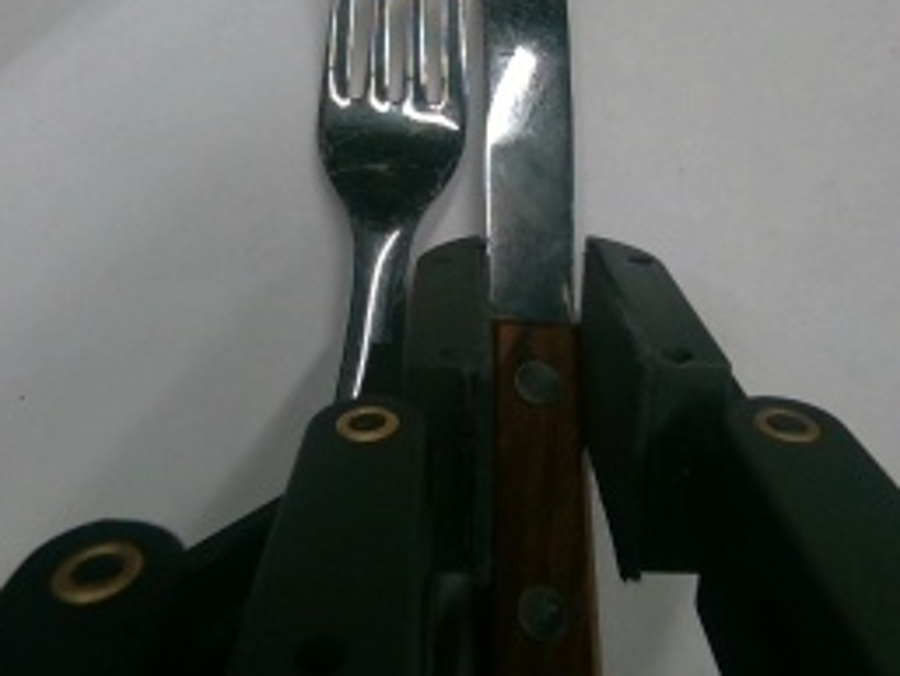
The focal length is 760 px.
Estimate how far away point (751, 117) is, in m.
0.132
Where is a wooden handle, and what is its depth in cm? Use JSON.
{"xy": [544, 642], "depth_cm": 7.7}
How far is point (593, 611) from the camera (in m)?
0.079
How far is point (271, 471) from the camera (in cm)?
10.3
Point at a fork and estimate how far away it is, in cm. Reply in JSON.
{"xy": [390, 131], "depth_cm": 12.4}
